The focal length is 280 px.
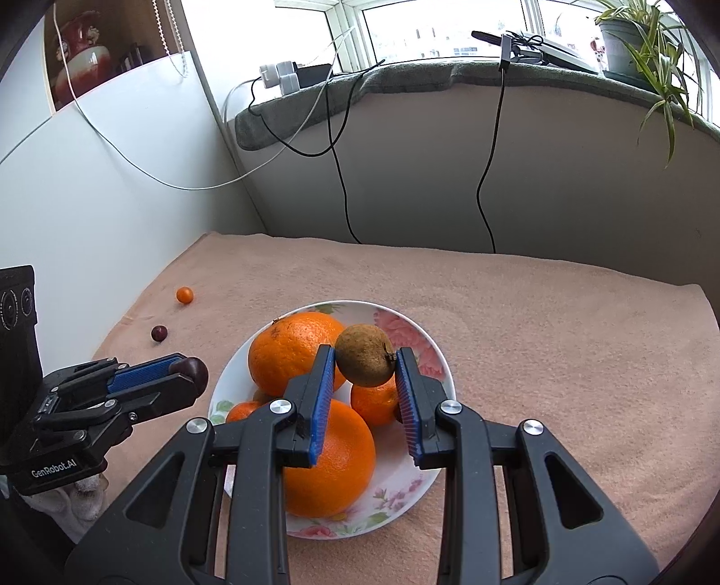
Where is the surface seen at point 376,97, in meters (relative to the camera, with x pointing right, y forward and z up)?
(0.021, 0.319, 0.257)

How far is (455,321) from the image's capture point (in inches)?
8.89

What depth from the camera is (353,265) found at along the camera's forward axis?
310 mm

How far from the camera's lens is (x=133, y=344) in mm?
309

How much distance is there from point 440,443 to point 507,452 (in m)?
0.022

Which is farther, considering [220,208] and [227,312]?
[220,208]

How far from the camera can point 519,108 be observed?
24.7 centimetres

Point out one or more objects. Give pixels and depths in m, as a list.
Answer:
- brown round fruit [365, 356]: 0.114 m

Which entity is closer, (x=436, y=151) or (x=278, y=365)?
(x=278, y=365)

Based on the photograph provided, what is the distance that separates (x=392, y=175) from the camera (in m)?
0.393

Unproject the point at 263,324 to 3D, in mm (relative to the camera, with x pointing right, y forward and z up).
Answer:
(-103, 279, -43)

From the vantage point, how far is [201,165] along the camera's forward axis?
45.7cm

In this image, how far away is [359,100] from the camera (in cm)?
32.9

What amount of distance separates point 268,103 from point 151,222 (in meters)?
0.299

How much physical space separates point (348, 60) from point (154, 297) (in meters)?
1.082

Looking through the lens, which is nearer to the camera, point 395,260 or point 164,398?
point 164,398

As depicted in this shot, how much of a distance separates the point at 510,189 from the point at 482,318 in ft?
0.704

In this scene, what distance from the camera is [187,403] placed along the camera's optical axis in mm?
111
